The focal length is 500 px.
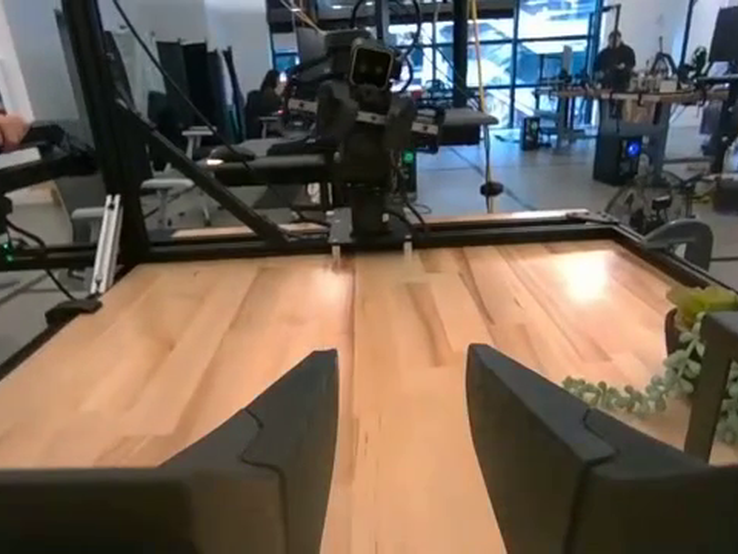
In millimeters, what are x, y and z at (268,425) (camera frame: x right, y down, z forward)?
(-14, 20, 67)

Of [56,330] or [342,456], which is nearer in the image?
[342,456]

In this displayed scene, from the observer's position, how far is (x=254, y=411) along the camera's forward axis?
7.2cm

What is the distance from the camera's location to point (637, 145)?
14.629ft

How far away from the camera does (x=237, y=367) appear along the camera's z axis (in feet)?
1.526

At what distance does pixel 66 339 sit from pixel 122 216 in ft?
0.813

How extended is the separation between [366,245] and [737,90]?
14.221ft

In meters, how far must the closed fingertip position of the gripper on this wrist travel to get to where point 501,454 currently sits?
0.029

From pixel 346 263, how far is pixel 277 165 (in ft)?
2.035

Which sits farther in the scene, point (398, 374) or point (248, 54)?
point (248, 54)

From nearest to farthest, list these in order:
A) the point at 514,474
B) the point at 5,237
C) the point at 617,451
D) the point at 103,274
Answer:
the point at 617,451
the point at 514,474
the point at 103,274
the point at 5,237

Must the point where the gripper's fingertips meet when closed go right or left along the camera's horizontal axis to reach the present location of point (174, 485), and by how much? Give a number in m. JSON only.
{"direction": "left", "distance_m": 0.022}

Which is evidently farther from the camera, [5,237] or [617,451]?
[5,237]

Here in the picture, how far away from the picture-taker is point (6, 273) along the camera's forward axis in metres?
0.748

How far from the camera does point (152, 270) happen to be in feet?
2.383

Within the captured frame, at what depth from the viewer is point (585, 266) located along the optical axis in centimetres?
65.7

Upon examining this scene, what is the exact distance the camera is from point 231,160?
126.3cm

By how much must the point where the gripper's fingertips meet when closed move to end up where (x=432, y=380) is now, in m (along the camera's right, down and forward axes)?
(0.046, 0.070, 0.321)

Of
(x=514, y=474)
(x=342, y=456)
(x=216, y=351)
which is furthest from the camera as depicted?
(x=216, y=351)

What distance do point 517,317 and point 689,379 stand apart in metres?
0.194

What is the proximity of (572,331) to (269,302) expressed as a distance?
33.9cm

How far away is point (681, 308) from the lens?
383 mm

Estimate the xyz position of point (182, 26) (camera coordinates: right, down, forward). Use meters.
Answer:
(-1.650, -2.203, 4.352)

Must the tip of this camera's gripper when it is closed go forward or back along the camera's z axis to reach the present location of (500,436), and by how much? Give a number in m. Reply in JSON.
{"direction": "back", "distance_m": 0.022}

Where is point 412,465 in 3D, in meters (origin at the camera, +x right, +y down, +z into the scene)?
(0.029, 0.128, 0.336)

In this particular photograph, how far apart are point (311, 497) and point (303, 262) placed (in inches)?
26.01

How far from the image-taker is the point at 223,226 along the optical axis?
86.8 centimetres
